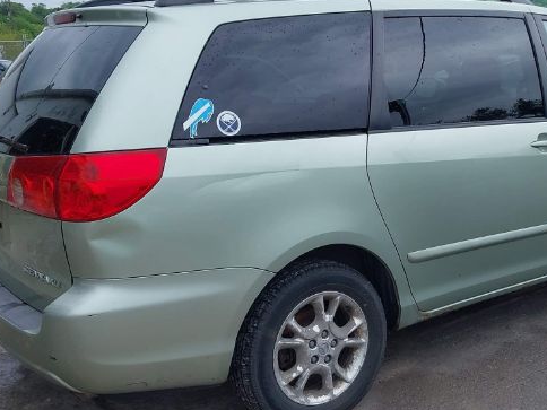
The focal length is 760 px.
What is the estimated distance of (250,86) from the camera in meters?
3.02

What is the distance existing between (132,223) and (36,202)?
0.40 meters

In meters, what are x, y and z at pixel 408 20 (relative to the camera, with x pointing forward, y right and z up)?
(3.51, 0.63, 0.85)

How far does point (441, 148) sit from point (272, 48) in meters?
0.91

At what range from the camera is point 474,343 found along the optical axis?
4021 millimetres

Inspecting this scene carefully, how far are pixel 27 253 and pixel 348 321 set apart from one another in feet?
4.36

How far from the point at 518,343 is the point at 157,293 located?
7.09 ft

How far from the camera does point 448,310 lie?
367 cm

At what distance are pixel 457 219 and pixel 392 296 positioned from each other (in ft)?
1.56

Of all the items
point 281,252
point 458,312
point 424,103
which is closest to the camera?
point 281,252

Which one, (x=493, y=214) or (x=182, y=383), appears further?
(x=493, y=214)

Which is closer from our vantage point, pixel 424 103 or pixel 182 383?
pixel 182 383

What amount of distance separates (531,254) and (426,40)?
49.7 inches

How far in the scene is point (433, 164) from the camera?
338cm

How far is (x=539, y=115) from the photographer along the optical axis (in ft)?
12.7

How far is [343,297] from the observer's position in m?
3.20

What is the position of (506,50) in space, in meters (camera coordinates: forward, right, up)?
(3.84, 1.20, 0.80)

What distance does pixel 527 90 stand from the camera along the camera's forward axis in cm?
386

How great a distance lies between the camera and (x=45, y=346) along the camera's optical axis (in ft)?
9.31

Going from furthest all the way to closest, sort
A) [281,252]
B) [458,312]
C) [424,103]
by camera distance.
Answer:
1. [458,312]
2. [424,103]
3. [281,252]

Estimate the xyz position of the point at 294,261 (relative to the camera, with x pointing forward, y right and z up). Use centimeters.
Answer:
(306, 9, -23)

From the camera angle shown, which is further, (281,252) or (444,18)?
(444,18)

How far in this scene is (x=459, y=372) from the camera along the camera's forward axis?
3686 mm
